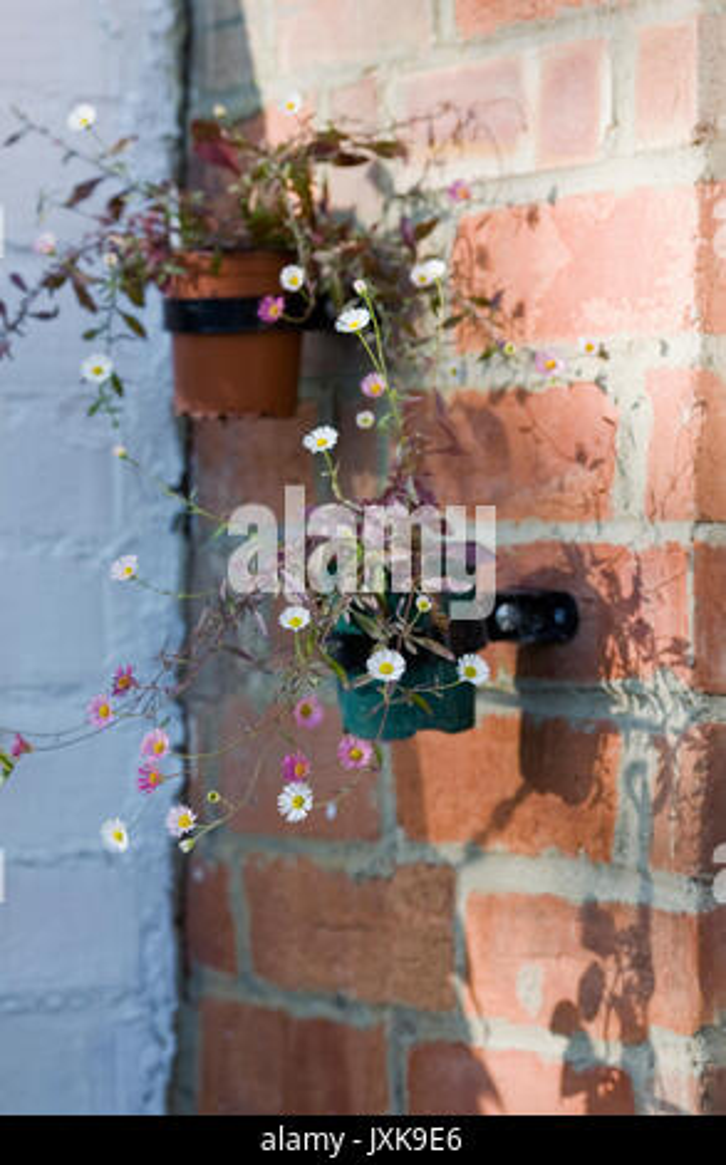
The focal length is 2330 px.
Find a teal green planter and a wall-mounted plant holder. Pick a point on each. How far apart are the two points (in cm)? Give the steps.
Teal green planter: pixel (407, 715), depth: about 106.6 cm
Wall-mounted plant holder: pixel (442, 672), depth: about 106.0 cm
Gap in the image plane: about 2.5 cm
Depth gap = 106.6 - 106.0 = 0.6 cm
Straight-line distance = sqrt(gap in the image plane^2 + depth gap^2) = sqrt(2.5^2 + 0.6^2) = 2.6 cm
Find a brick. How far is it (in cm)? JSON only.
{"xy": [588, 965], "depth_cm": 110.6}
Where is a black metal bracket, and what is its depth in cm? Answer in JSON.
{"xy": [533, 615], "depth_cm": 108.1}
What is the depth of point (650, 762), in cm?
108.1
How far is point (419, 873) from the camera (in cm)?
116.5
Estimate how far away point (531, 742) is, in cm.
112.5
